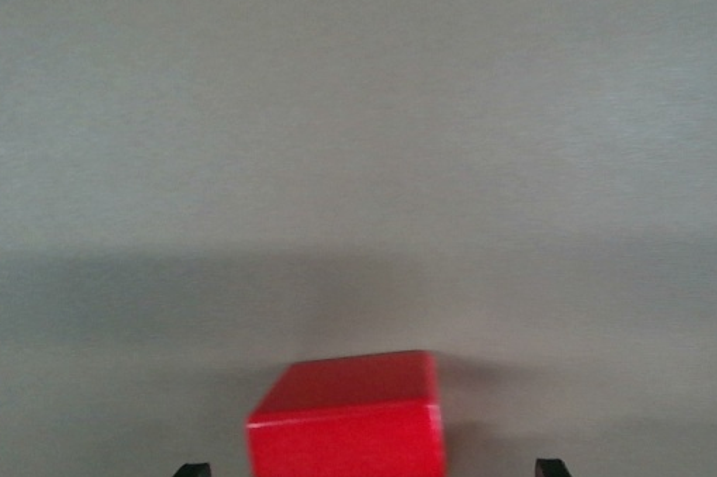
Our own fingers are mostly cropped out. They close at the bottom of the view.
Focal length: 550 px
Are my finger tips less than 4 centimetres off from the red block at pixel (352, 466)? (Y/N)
Y
